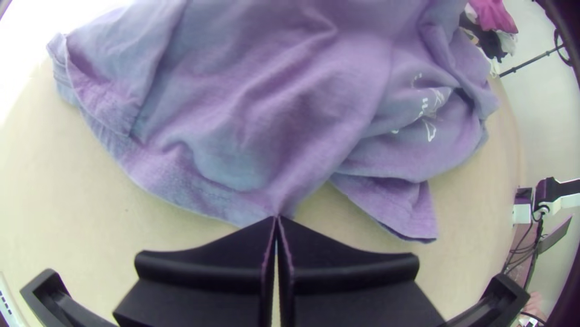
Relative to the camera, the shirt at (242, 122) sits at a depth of 10.8 cm.
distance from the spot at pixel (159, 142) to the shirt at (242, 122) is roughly 5.7 cm
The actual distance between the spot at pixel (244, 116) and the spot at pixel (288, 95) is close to 2.7 cm.
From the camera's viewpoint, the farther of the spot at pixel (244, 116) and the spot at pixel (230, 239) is the spot at pixel (244, 116).
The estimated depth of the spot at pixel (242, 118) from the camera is 10.9 cm.
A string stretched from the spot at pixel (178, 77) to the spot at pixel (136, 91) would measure 3.1 cm.
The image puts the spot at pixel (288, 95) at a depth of 10.9 cm.
